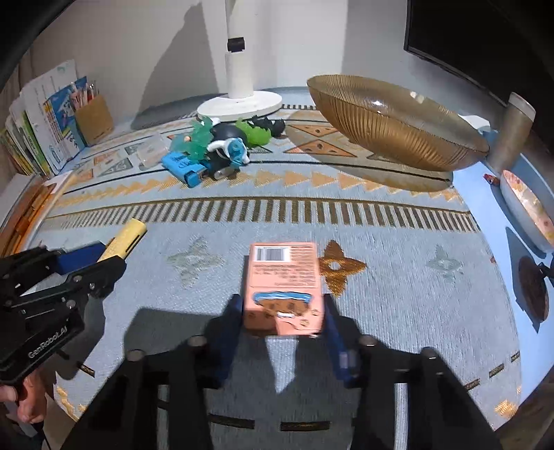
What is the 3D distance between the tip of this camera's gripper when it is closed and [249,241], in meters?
0.053

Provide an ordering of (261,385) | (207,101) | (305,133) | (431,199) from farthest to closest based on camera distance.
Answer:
(207,101) → (305,133) → (431,199) → (261,385)

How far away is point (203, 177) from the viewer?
203 mm

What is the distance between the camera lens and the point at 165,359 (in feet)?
0.215

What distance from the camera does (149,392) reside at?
0.171 ft

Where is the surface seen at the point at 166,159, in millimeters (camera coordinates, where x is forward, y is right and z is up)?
(218, -138, 105)

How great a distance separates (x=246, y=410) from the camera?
90 mm

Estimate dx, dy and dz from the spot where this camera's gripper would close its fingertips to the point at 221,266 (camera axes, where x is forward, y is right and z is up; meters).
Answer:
(0.015, -0.041, 0.022)

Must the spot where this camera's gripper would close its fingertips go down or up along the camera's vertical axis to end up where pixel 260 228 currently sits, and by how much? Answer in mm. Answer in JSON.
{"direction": "up", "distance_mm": 49}

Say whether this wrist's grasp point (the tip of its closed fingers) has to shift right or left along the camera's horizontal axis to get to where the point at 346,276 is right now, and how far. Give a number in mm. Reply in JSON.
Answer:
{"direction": "right", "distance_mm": 44}

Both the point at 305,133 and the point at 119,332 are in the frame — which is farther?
the point at 305,133

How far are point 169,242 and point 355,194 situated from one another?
16.8cm

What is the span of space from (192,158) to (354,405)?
25.3 cm

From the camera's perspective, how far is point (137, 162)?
244 mm

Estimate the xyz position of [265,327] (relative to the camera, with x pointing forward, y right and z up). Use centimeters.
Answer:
(10.2, -0.7, -4.1)

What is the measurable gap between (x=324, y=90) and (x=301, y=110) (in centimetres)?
6.7

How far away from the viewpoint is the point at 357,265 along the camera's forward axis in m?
0.142

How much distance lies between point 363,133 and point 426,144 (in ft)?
0.211

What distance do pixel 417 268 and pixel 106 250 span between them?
25.7 cm

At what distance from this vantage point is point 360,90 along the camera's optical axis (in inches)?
11.42

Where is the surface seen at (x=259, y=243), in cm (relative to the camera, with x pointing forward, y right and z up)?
(13.0, -1.2, 0.1)

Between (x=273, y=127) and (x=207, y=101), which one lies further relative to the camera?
(x=207, y=101)

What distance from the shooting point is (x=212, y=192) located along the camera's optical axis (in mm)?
191

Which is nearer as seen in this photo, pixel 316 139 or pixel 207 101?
pixel 316 139

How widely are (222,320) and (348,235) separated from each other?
112 mm

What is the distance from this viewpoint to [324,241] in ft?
0.508

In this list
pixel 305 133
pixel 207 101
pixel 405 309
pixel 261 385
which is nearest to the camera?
pixel 261 385
